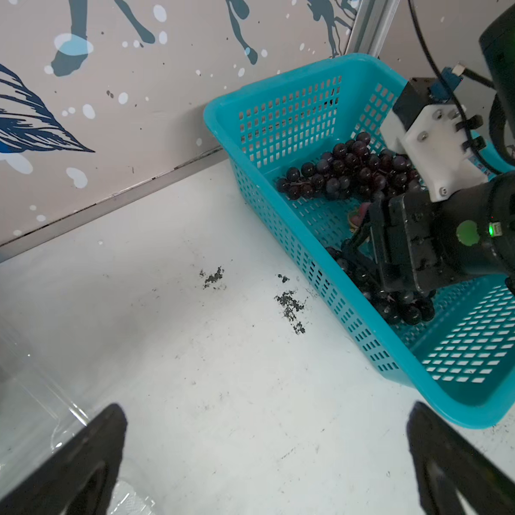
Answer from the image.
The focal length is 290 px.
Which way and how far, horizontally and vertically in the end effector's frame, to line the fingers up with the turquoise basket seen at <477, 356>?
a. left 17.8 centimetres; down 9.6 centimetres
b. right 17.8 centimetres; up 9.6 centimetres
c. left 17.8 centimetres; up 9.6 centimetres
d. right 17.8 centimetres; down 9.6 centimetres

d

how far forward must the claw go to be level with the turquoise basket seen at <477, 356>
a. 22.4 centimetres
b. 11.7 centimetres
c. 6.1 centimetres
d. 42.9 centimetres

b

